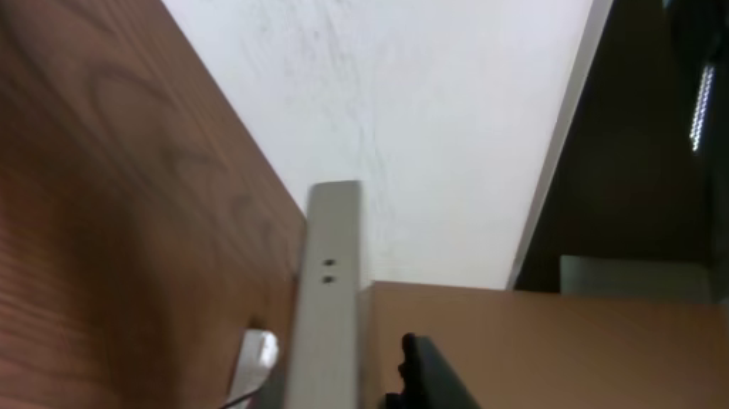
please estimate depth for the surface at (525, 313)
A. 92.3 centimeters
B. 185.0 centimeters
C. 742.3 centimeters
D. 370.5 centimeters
A
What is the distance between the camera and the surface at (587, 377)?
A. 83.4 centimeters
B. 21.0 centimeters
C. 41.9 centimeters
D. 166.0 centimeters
A
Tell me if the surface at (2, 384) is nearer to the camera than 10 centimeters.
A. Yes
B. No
B
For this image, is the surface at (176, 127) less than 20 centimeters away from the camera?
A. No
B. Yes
A
